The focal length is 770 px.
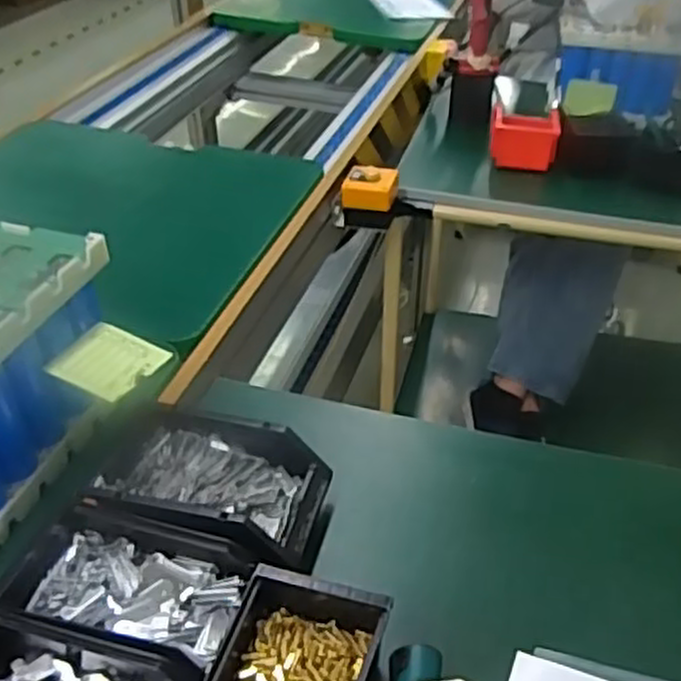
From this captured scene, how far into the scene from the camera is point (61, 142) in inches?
49.75

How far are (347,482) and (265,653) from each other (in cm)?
22.2

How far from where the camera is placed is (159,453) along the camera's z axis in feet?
2.25

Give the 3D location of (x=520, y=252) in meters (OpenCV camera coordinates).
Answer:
(0.397, -0.184, 1.672)

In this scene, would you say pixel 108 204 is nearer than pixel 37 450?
No

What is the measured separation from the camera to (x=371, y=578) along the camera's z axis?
65.2 cm

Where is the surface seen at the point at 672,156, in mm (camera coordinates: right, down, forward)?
(569, -308, 1305)

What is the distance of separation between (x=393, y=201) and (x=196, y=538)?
72.1 cm

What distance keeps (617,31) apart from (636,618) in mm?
1216

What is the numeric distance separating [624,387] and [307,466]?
1.46 m

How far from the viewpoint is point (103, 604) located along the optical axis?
571 millimetres

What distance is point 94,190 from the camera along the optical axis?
1.30m

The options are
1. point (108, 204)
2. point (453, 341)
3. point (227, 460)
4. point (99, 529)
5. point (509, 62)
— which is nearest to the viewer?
point (99, 529)

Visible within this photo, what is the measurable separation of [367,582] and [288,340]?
2.969 ft

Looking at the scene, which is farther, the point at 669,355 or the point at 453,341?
the point at 453,341

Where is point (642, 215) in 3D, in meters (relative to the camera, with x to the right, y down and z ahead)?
(0.532, -0.213, 1.333)

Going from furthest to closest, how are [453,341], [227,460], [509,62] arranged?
1. [453,341]
2. [509,62]
3. [227,460]

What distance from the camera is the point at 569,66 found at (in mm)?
1480

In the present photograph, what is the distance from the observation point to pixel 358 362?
5.201ft

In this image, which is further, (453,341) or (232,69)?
(453,341)

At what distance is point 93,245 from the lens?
69.1cm

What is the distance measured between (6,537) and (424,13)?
168.0 centimetres

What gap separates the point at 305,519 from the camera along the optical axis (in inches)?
25.86
